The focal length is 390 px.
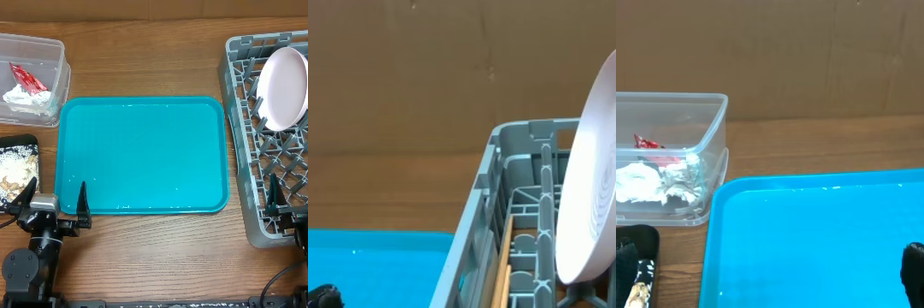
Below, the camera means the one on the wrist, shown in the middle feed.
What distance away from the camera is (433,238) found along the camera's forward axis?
43.2 cm

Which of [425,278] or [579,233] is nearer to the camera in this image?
[579,233]

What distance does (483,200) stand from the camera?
33.0cm

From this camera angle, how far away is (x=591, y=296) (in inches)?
12.14

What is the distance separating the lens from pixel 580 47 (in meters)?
0.546

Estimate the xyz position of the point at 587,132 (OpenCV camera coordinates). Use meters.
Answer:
(0.124, -0.022, 0.374)

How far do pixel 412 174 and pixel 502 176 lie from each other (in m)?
0.221

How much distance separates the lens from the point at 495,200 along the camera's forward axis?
388 mm

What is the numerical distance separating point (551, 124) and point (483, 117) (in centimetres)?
19.0

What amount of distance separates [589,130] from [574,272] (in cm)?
14.9

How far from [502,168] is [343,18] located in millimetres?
363

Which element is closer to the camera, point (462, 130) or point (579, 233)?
point (579, 233)

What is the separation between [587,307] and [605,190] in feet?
0.324

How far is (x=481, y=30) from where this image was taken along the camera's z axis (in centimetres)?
57.9

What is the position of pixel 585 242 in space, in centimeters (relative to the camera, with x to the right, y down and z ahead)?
(10.2, 7.3, 31.1)

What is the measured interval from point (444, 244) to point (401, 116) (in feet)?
0.999

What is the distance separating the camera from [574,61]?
55.5 cm

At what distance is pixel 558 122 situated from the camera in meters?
0.455

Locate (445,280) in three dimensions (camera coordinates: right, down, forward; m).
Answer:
(-0.009, 0.075, 0.235)

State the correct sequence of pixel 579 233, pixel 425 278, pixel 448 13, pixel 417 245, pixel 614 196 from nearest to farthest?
1. pixel 614 196
2. pixel 579 233
3. pixel 425 278
4. pixel 417 245
5. pixel 448 13

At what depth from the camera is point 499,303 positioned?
31.0 centimetres

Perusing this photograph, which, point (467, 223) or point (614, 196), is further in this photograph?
point (467, 223)

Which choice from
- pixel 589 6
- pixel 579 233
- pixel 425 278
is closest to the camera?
pixel 579 233
